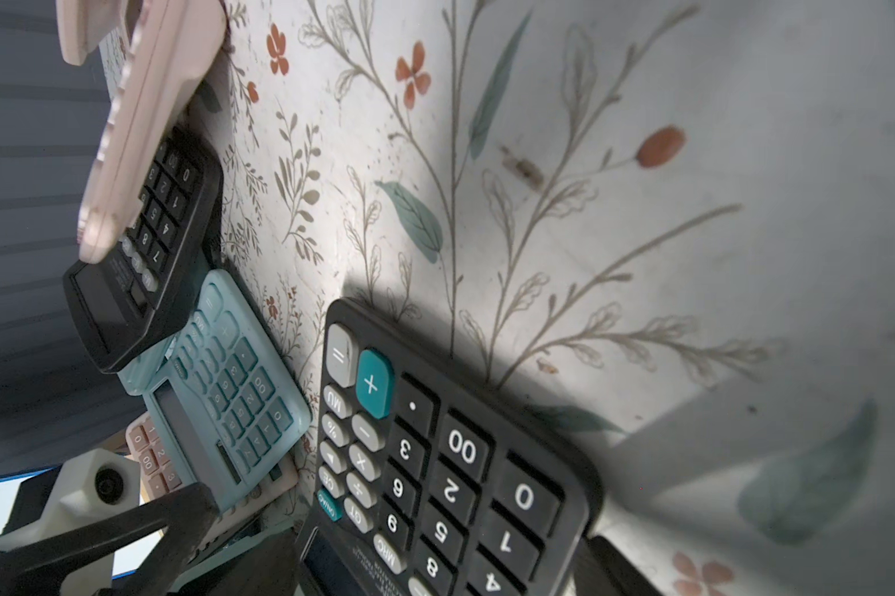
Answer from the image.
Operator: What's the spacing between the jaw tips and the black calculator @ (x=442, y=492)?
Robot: Roughly 3.2 centimetres.
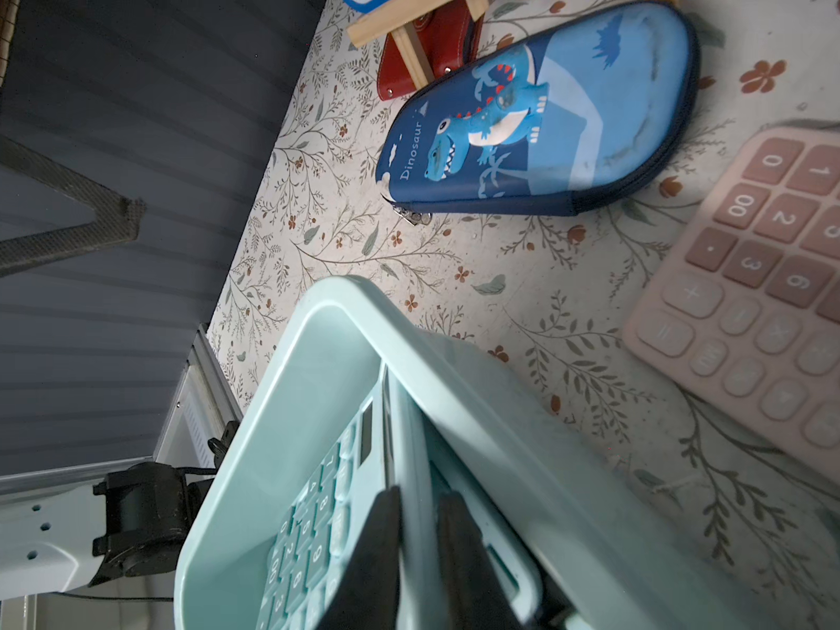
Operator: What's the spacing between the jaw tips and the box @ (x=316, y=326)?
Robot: Roughly 8.6 centimetres.
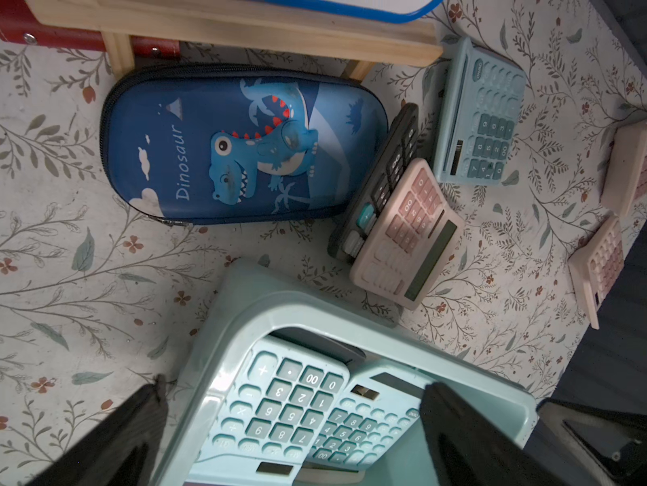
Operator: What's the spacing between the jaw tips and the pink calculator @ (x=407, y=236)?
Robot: Roughly 21.3 centimetres.
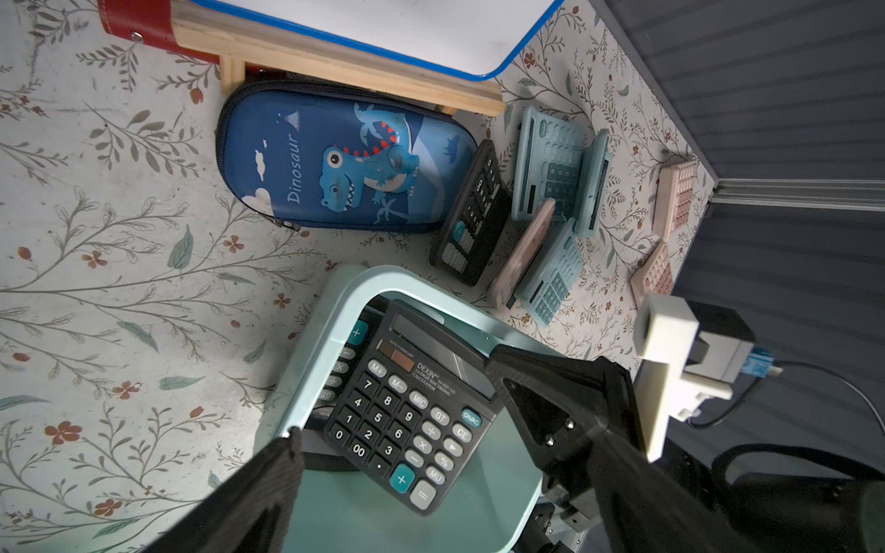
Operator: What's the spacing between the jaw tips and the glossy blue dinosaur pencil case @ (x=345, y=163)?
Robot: Roughly 23.1 centimetres.
